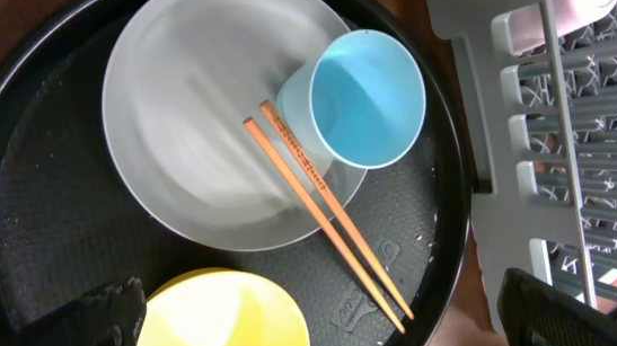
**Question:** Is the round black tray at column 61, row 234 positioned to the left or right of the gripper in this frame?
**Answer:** Left.

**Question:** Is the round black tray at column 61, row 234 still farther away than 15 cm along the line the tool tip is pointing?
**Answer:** No.

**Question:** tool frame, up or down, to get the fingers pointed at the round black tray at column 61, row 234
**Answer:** Down.

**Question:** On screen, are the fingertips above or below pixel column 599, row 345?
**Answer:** Above.

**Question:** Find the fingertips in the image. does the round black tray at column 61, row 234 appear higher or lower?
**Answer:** Higher.

